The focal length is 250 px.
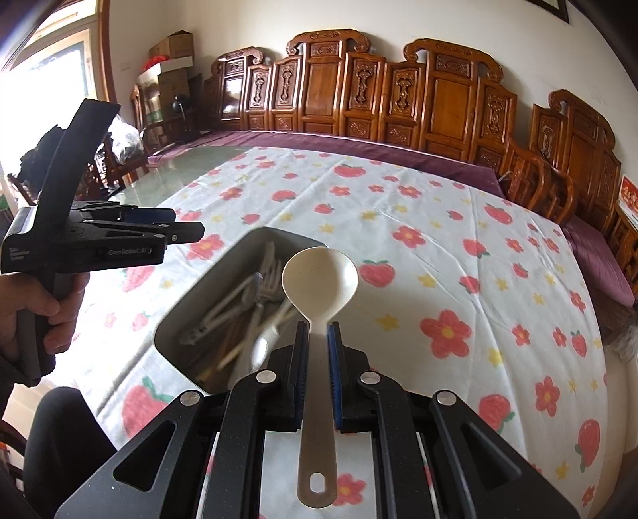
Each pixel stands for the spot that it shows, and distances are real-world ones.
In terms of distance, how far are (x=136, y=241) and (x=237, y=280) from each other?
0.668ft

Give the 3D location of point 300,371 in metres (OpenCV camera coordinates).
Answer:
(-0.006, 0.038, 0.087)

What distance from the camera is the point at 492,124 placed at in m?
0.809

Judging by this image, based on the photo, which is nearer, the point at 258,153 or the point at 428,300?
the point at 428,300

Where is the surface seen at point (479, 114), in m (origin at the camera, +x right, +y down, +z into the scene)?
(0.787, -0.753, 0.819)

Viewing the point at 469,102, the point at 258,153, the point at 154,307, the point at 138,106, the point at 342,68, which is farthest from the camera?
the point at 138,106

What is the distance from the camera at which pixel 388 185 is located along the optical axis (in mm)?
517

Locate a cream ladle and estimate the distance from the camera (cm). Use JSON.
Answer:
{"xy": [319, 279], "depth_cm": 17.4}

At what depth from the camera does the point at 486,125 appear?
82.9 cm

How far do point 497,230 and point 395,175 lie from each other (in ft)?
0.929

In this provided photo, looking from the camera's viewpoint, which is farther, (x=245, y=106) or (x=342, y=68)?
(x=245, y=106)

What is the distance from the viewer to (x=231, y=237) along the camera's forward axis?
0.399m

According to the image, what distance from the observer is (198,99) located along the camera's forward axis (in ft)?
4.850

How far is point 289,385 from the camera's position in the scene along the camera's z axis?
0.260 feet

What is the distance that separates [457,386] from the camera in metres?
0.211

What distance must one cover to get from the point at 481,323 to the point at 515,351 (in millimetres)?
66

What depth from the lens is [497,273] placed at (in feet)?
1.058

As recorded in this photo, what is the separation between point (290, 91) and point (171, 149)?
862 mm
